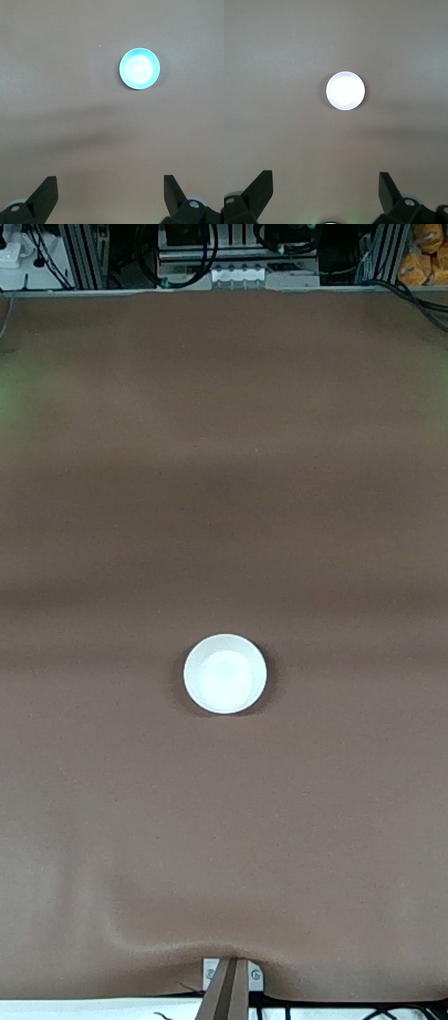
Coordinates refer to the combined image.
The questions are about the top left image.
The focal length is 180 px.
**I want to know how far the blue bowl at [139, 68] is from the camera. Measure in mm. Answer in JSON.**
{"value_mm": 573}

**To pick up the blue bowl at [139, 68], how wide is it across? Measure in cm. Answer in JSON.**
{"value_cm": 12.4}

